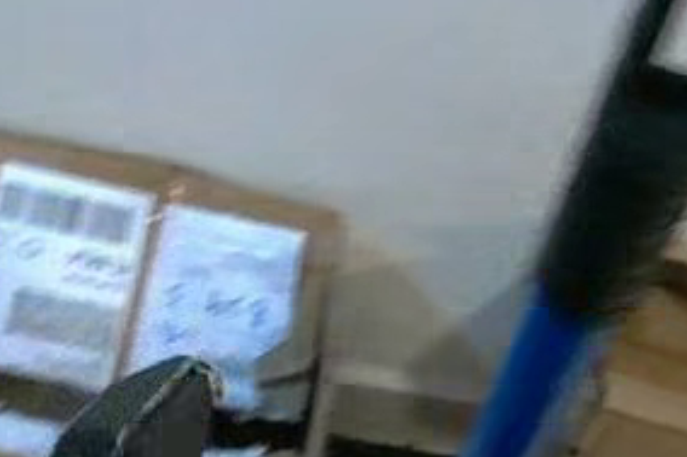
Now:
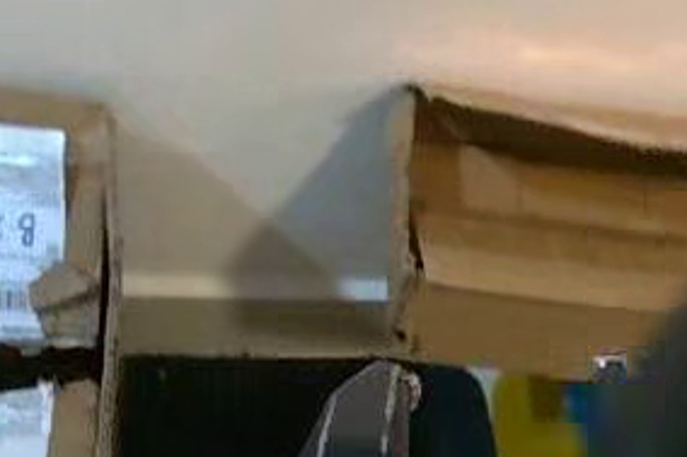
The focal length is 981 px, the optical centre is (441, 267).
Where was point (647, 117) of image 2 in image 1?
out of view
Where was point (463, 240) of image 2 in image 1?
[644, 373]
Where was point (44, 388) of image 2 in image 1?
[253, 452]
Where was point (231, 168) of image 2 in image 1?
[432, 278]
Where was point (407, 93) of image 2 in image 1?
hidden
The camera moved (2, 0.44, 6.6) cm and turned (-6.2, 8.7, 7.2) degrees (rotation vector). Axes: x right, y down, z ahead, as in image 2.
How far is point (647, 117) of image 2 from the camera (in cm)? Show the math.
In image 1: out of view, so can't triangulate
Estimated depth ≈ 63.7 cm
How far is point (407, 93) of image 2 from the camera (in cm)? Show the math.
In image 1: hidden, so can't triangulate
Estimated depth ≈ 59.1 cm
